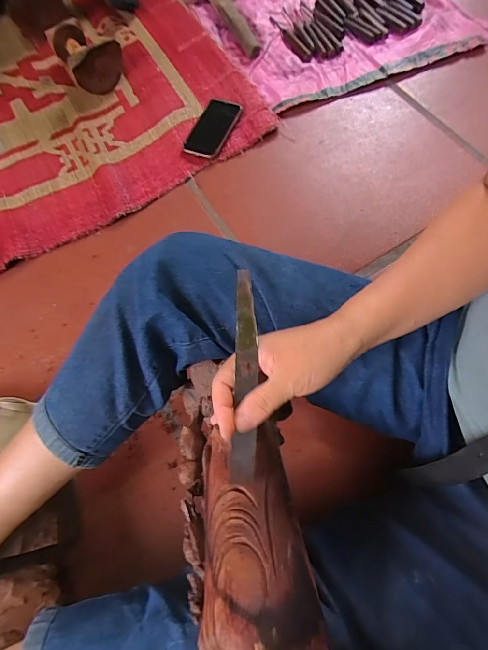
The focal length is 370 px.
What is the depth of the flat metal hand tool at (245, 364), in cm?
29.3
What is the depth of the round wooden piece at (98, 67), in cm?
76.5
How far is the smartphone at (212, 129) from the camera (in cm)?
75.3
